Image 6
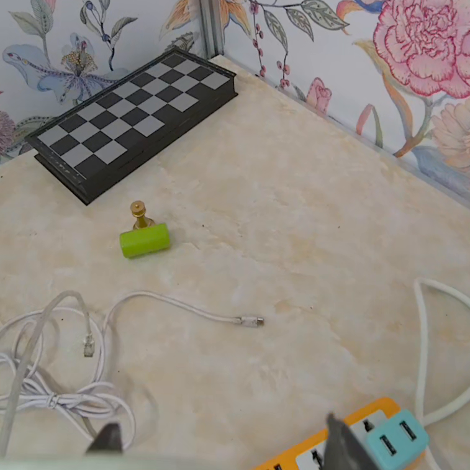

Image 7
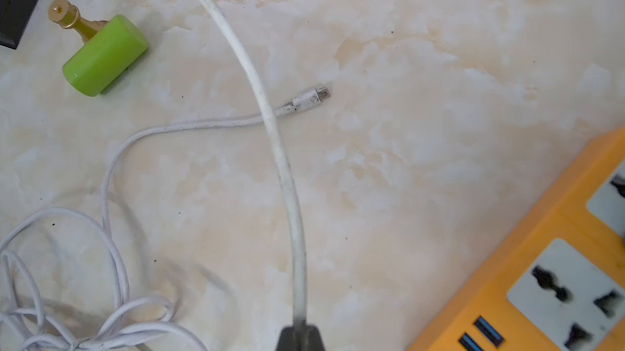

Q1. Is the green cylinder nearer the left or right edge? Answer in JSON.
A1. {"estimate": "left"}

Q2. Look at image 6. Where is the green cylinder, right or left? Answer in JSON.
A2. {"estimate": "left"}

